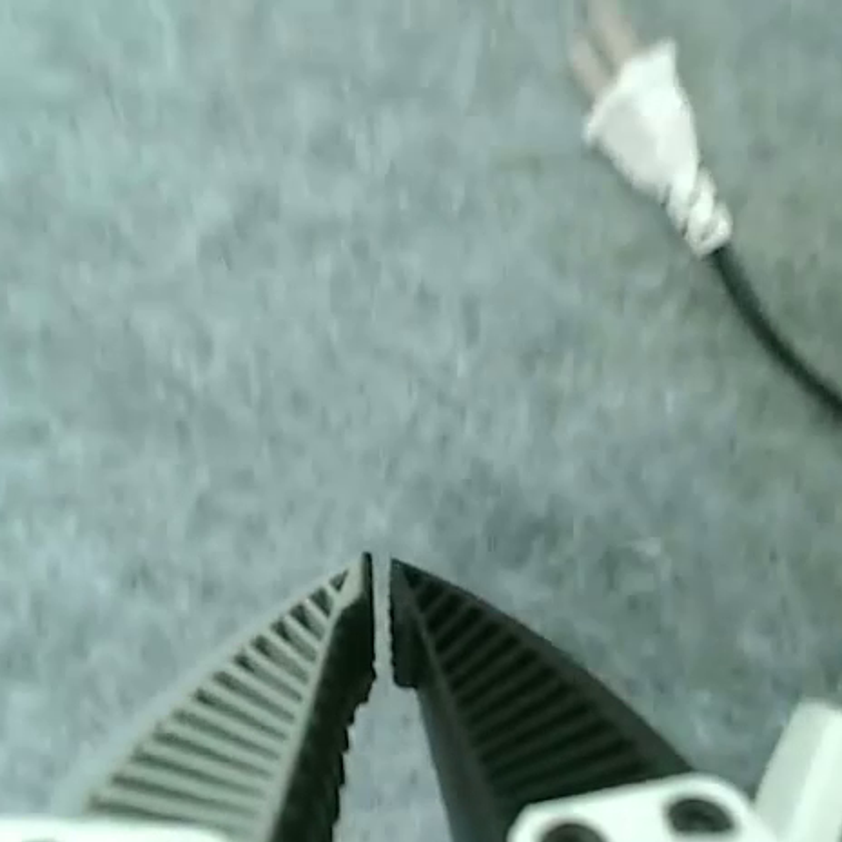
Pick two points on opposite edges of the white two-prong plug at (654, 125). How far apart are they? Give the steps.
Real size ≈ 2.2 cm
Opposite edges: (593, 145), (692, 113)
Apparent size = √((692 − 593)² + (145 − 113)²) = 104 px
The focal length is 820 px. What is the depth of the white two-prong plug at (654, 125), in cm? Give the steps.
Depth = focal length × real size ÷ apparent size = 820 × 2.2 ÷ 104 = 17.3 cm
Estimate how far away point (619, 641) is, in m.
0.18
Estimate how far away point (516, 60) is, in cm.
18.8
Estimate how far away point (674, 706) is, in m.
0.18
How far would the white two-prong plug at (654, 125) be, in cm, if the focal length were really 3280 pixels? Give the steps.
Depth = focal length × real size ÷ apparent size = 3280 × 2.2 ÷ 104 = 69.4 cm
